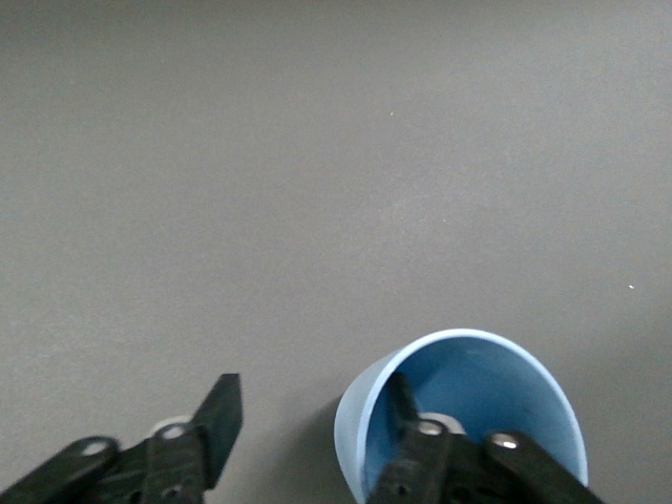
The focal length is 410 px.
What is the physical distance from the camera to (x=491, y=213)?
0.28 meters

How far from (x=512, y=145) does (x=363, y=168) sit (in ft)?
0.39

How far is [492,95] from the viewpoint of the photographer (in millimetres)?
314

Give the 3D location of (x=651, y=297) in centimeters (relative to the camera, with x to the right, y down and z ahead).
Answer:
(22.1, 2.9, 28.5)

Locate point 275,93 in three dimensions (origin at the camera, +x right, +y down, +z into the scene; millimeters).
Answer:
(-44, -111, 278)

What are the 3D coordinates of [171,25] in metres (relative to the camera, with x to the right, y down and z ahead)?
(-0.116, -0.159, 0.278)

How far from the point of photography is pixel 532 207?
29.0 centimetres

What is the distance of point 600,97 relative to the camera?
0.34m

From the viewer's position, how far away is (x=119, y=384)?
0.21 m

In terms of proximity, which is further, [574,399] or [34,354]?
[574,399]

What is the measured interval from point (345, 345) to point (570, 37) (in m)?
0.33

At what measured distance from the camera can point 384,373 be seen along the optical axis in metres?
0.15

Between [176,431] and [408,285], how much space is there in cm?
16.8

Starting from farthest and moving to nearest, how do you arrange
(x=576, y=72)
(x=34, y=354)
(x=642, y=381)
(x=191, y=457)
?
(x=576, y=72) → (x=642, y=381) → (x=34, y=354) → (x=191, y=457)

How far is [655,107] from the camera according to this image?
344mm

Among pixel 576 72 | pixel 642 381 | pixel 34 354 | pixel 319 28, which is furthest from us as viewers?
pixel 576 72

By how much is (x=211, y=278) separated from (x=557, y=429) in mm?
183

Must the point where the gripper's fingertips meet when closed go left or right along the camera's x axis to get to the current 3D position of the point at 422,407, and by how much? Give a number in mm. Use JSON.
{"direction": "right", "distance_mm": 54}

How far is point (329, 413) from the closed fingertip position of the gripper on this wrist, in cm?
6.4

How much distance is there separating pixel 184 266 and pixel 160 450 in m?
0.14

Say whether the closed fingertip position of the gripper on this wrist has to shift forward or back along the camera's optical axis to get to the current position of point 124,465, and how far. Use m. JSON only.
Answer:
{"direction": "back", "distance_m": 0.055}

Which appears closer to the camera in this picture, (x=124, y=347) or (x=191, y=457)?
(x=191, y=457)

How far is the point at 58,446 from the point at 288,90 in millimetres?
245

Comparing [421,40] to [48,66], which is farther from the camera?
[421,40]

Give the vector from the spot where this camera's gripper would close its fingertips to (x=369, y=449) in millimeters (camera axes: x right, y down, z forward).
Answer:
(25, 31, 32)

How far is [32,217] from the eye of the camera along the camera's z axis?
0.737 ft

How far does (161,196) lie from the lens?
0.794ft
